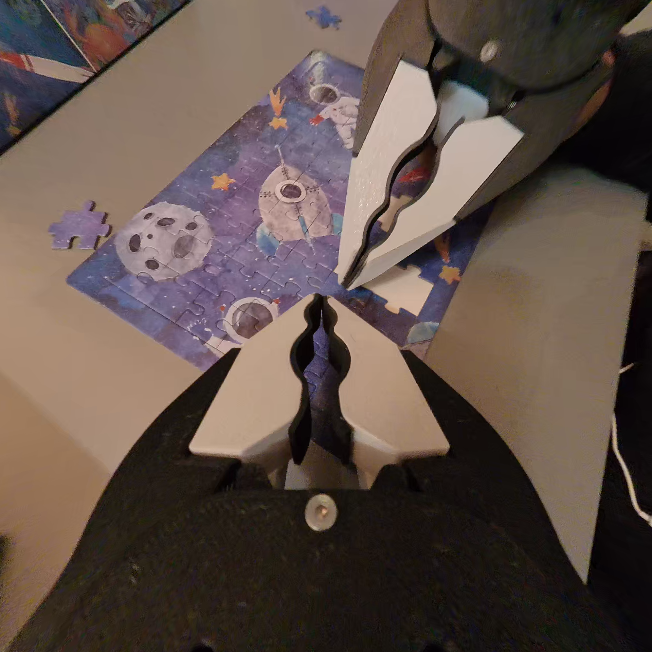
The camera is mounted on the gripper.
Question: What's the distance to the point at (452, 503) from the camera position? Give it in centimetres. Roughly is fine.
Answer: It's 6 centimetres away.

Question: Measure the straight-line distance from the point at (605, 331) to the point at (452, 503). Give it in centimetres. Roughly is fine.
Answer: It comes to 20 centimetres.

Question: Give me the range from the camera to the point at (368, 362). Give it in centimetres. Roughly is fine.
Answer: It's roughly 9 centimetres from the lens.

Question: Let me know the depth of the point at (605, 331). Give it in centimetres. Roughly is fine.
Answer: That's 18 centimetres.

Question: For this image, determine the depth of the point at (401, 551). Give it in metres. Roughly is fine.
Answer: Around 0.05 metres.

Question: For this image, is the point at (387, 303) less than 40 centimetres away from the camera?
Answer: Yes

